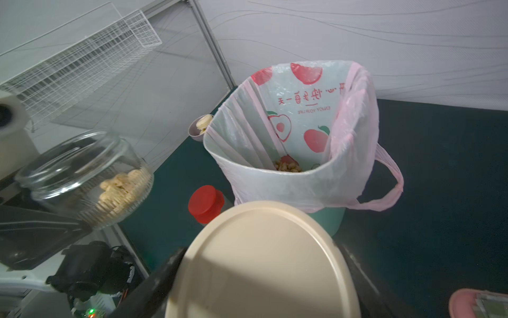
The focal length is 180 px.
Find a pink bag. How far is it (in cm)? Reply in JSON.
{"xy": [300, 110], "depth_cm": 35.1}
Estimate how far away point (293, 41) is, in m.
0.608
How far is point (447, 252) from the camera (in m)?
0.303
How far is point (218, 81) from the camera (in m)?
0.918
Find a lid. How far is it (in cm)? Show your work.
Pixel: (263, 264)
Edge pixels: (183, 259), (344, 259)
Size in pixels = 344 − 183 = 161 px
Real size ≈ 7.8 cm
Depth = focal length × real size / size in pixels = 180 × 7.8 / 161 = 8.7 cm
